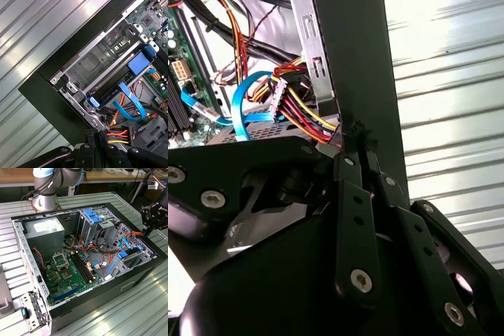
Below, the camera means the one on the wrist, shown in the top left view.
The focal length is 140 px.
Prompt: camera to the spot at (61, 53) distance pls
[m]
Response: 0.174 metres

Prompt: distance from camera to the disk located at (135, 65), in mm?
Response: 194 millimetres

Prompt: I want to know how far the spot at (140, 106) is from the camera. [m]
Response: 0.185 metres

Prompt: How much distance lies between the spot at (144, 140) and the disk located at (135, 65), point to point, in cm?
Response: 19.7 centimetres

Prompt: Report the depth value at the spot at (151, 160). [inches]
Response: 3.9 inches

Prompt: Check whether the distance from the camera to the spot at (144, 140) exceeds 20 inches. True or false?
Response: false

